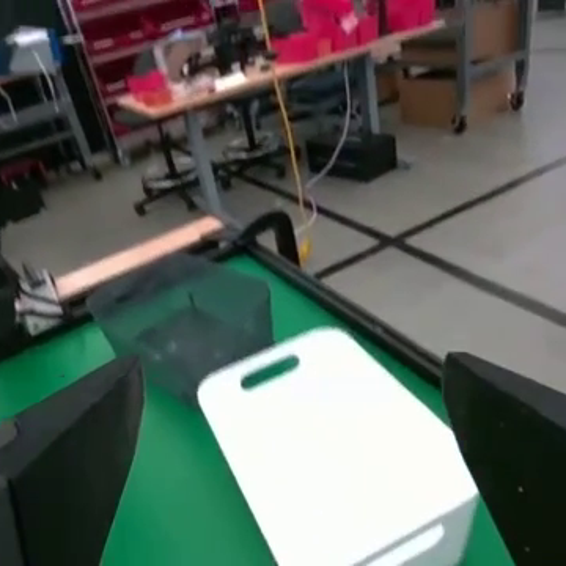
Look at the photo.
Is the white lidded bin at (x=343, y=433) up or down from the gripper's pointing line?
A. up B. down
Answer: B
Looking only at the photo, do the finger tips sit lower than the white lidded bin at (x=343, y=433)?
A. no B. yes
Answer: A
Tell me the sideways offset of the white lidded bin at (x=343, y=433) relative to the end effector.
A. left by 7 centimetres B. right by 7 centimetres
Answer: B
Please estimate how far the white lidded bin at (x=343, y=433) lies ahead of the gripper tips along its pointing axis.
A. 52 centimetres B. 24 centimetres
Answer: B
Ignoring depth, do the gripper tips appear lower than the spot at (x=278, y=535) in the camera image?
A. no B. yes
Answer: A
